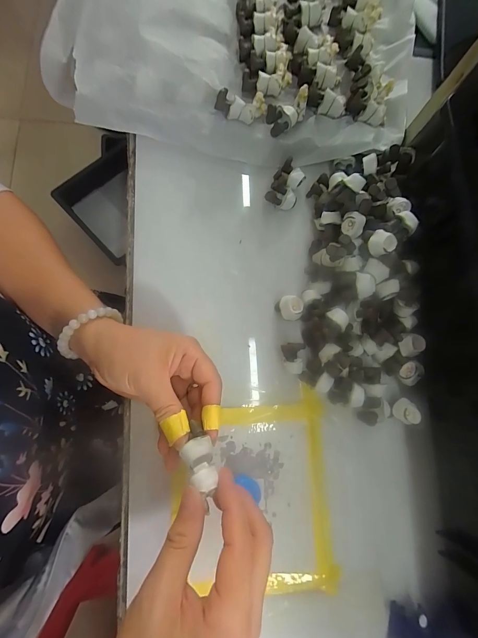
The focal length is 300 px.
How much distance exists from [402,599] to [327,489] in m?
0.102

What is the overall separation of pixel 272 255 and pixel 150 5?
28.2 cm

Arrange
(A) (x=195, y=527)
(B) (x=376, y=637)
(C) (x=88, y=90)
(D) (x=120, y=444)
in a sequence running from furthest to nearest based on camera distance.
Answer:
(D) (x=120, y=444), (C) (x=88, y=90), (B) (x=376, y=637), (A) (x=195, y=527)

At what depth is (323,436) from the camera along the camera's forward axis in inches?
11.08

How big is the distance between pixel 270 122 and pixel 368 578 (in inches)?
17.21

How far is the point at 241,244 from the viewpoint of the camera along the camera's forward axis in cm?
30.6

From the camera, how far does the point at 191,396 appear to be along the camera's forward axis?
245 millimetres

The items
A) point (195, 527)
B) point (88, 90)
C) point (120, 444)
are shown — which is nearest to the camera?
point (195, 527)

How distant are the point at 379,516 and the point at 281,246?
10.75 inches

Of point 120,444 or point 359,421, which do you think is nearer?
point 359,421

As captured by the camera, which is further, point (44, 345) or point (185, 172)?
point (185, 172)

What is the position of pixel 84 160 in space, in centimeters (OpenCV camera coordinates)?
(-77.6, -79.4, 150.5)

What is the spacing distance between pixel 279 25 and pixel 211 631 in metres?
0.490

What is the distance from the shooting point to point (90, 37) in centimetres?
31.6

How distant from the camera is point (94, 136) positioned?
54.86 inches

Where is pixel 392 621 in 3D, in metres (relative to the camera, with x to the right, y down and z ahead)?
(0.129, 0.254, 0.252)

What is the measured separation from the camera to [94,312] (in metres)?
0.237

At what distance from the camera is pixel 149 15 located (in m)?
0.305

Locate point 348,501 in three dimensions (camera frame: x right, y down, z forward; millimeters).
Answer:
(102, 170, 280)

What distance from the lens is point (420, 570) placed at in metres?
0.264

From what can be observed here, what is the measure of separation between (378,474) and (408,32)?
486 millimetres

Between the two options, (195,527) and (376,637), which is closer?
(195,527)

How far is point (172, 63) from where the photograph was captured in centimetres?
29.4
